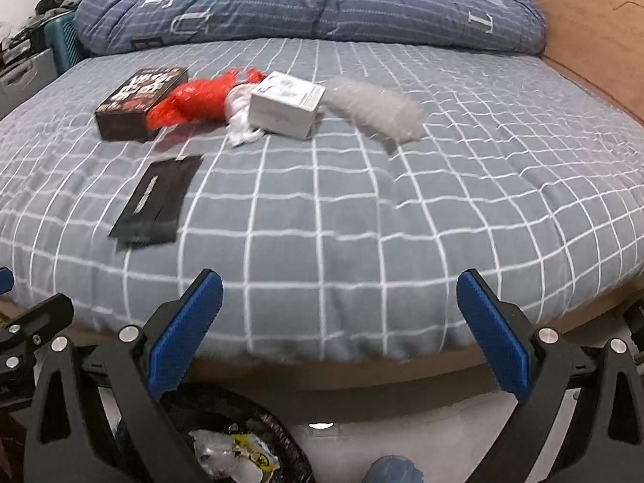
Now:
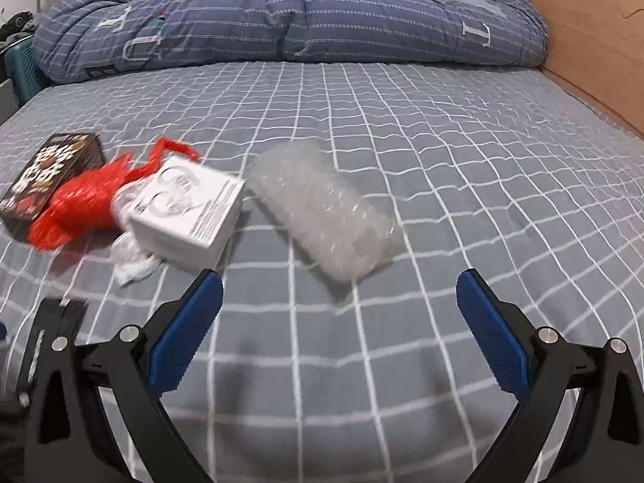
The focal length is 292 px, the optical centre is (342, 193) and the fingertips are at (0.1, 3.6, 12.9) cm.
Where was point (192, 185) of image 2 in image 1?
[292, 85]
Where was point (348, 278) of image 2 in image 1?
[394, 136]
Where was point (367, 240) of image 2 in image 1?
[405, 119]
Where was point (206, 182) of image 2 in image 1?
[302, 85]
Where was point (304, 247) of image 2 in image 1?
[366, 124]
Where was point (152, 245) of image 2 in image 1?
[262, 119]
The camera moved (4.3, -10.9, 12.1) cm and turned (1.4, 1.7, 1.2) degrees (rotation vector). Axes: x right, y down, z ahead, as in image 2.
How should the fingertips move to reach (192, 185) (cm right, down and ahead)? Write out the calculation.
Match in image 1: (292, 85)
Lens distortion: too large to triangulate
Depth ≈ 19.8 cm
Right of the camera ≈ -11.2 cm
Down from the camera ≈ -0.5 cm
Offset = (right, down, depth) - fingertips = (-11.2, -0.5, 19.8) - (0.1, 3.6, 12.9) = (-11.3, -4.1, 6.9) cm
Is that point where the fingertips would close? no
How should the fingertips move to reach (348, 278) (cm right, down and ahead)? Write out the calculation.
Match in image 1: (394, 136)
Lens distortion: small
Without the rotation = (394, 136) rotated by (-1.4, -1.7, -1.2) degrees = (384, 143)
Parallax in y = 143 - 278 = -135 px
Pixels from centre = 143 - 193 = -50 px
Depth = (focal length * move down - pixels from centre * move ahead) / parallax = (292 * (-10.9) - (-50) * 12.1) / (-135) = (-3182.8 - (-605)) / (-135) = -2577.8 / (-135) = 19.1 cm
Right of the camera = (x - centre x) * depth / focal length = (348 - 342) * 19.1 / 292 = 0.4 cm
Down from the camera = (y - centre y) * depth / focal length = (278 - 193) * 19.1 / 292 = 5.6 cm
Offset = (right, down, depth) - fingertips = (0.4, 5.6, 19.1) - (0.1, 3.6, 12.9) = (0.3, 2.0, 6.2) cm
Is that point where the fingertips would close? no
